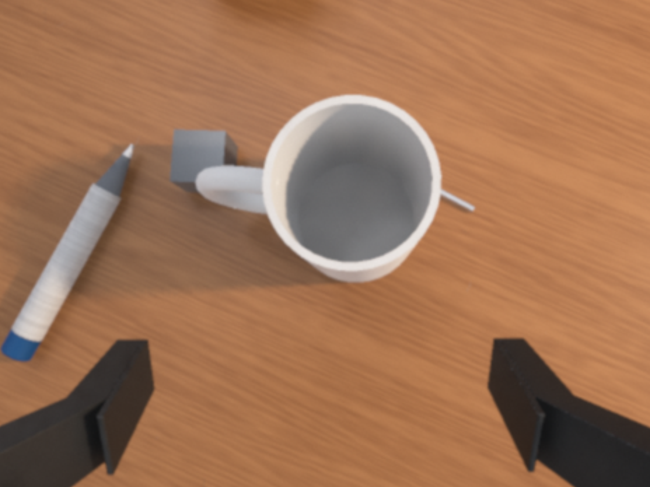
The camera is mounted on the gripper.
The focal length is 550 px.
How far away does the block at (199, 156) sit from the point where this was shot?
274 millimetres
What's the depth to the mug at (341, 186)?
289 millimetres
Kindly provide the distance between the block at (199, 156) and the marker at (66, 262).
89 millimetres
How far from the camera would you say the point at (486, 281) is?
282 millimetres
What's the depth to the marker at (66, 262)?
285 millimetres
